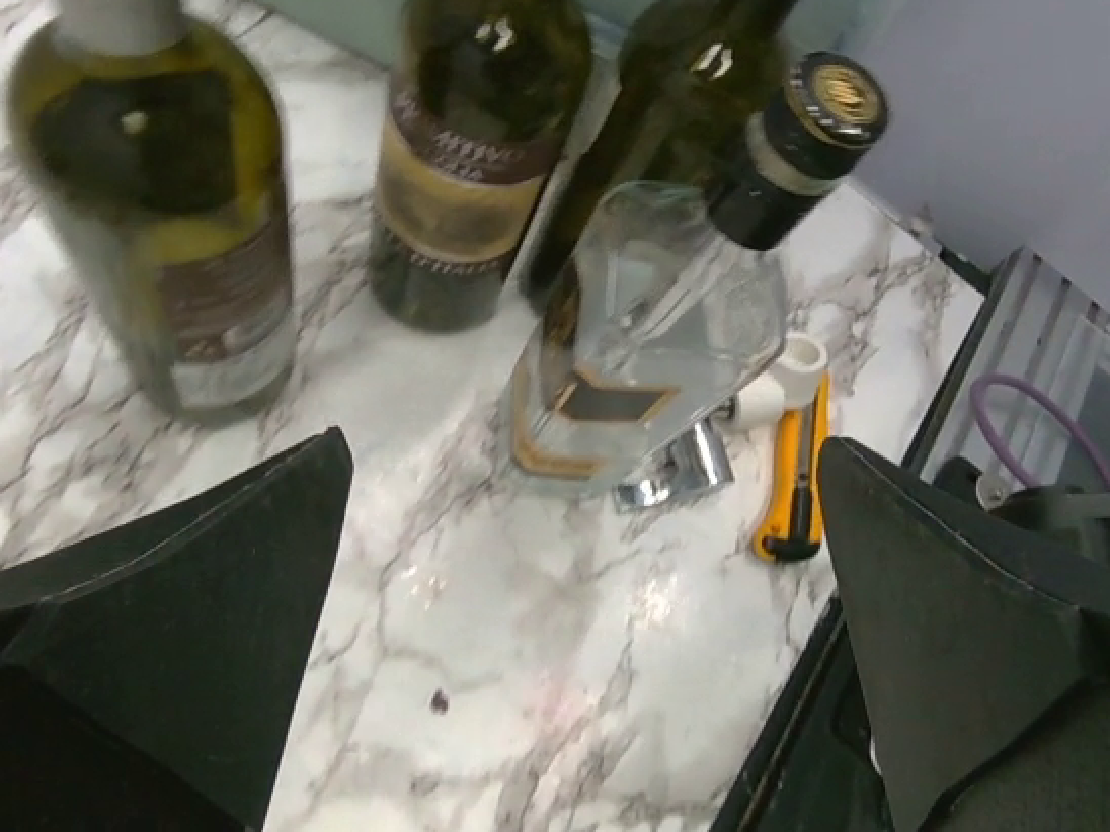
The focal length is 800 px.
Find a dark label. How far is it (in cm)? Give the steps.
Pixel: (456, 195)
Opposite edges: (379, 161), (527, 218)
Size in the image = √((527 − 379)² + (218 − 161)²) = 159 px
True size ≈ 6.5 cm
Depth = focal length × true size ÷ size in the image = 800 × 6.5 ÷ 159 = 32.7 cm
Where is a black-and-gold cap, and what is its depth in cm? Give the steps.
Pixel: (829, 114)
Opposite edges: (785, 159), (864, 69)
Size in the image = √((864 − 785)² + (159 − 69)²) = 120 px
True size ≈ 3.1 cm
Depth = focal length × true size ÷ size in the image = 800 × 3.1 ÷ 120 = 20.7 cm
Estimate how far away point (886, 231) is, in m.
0.591
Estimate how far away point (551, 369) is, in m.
0.312
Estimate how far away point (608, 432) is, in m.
0.321
